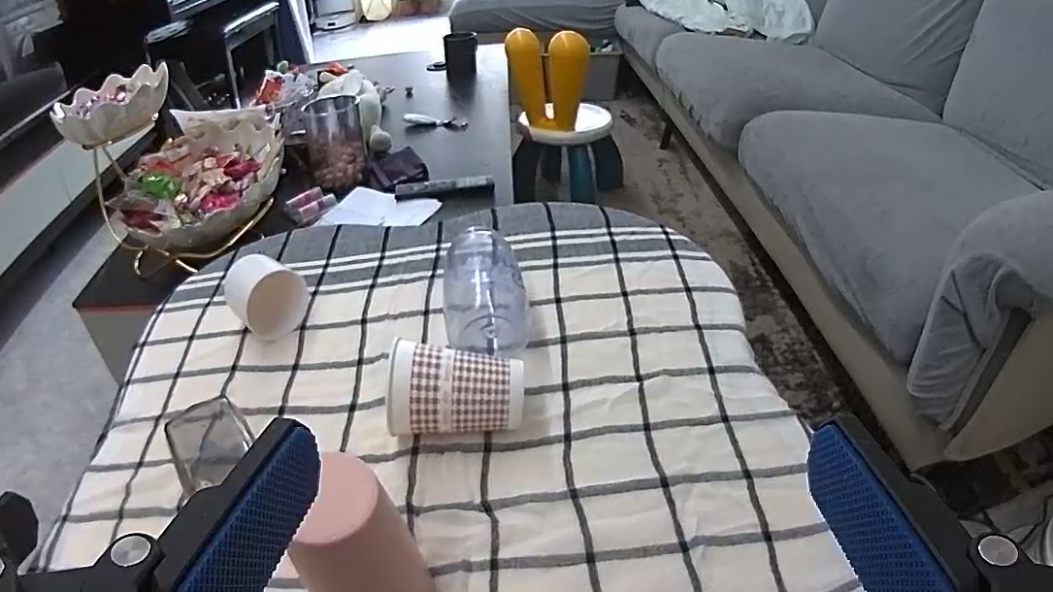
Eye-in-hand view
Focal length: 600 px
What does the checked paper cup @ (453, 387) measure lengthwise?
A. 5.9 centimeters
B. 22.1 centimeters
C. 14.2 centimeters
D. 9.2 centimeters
D
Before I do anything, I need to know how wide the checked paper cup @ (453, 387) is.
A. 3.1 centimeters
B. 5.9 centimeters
B
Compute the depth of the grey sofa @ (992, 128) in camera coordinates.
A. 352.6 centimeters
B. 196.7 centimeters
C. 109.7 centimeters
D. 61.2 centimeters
C
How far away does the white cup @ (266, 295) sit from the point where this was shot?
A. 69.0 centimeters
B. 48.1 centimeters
B
